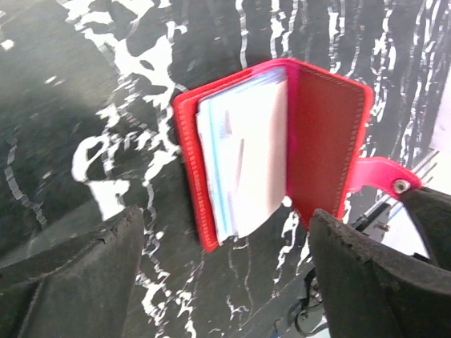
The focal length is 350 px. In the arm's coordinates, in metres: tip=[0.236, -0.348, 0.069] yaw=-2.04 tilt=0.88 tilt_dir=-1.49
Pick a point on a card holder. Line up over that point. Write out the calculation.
Card holder: pixel (329, 101)
Spot straight below the gripper: (154, 173)
Offset right in the picture ≈ 0.082 m
Offset up in the picture ≈ 0.033 m
Picture right, in the arm's axes = (cos(yaw), sin(yaw)) = (cos(-2.04), sin(-2.04)) = (-0.452, -0.892)
Picture up, in the arm's axes = (-sin(yaw), cos(yaw)) = (0.892, -0.452)
Move = offset right × picture right + offset up × picture up = 0.082 × (-0.452, -0.892) + 0.033 × (0.892, -0.452) = (-0.008, -0.088) m
Goal = tip + move = (0.236, -0.348) + (-0.008, -0.088) = (0.228, -0.436) m
Distance to move = √((-0.008)² + (-0.088)²) = 0.088 m
Lined up before the move (within 0.02 m)? 0.088 ≥ 0.02, so no
